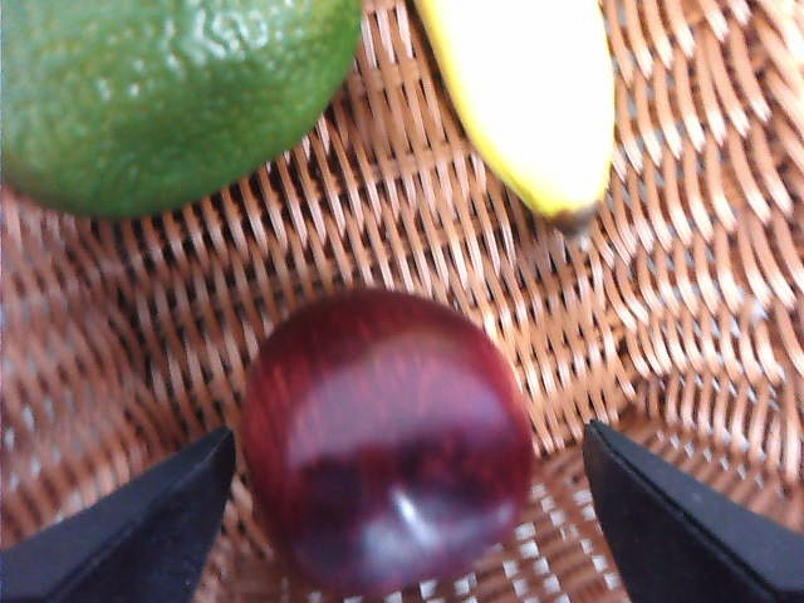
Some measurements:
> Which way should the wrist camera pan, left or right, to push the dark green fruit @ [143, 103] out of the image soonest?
right
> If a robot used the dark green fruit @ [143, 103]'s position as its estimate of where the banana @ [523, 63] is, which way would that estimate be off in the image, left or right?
left
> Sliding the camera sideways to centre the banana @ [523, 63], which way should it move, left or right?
right
